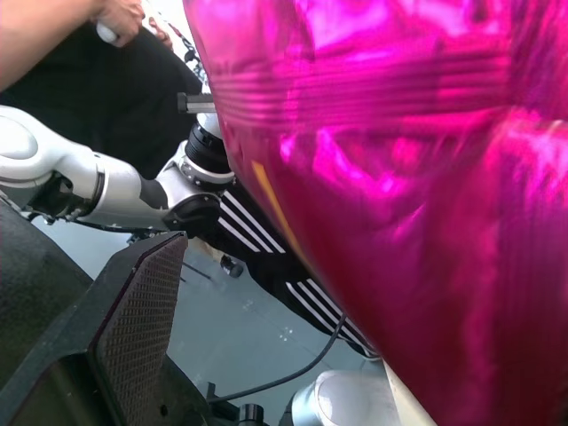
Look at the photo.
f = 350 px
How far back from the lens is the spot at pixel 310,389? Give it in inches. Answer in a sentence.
In this image, the depth of the spot at pixel 310,389 is roughly 14.9 inches.
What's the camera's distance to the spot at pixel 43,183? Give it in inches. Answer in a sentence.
The spot at pixel 43,183 is at a depth of 10.5 inches.
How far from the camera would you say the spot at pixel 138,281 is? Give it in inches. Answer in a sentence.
The picture puts the spot at pixel 138,281 at a depth of 2.7 inches.
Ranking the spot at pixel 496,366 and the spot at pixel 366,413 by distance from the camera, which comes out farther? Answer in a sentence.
In terms of distance to the camera, between the spot at pixel 496,366 and the spot at pixel 366,413 the larger belongs to the spot at pixel 366,413.
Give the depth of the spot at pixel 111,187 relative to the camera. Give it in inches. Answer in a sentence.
From the look of it, the spot at pixel 111,187 is 11.8 inches from the camera.
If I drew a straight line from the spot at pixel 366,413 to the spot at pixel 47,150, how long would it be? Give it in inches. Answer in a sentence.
distance from the spot at pixel 366,413 to the spot at pixel 47,150 is roughly 15.4 inches
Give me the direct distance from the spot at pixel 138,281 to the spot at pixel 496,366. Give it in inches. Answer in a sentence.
The spot at pixel 138,281 and the spot at pixel 496,366 sit about 5.0 inches from each other.
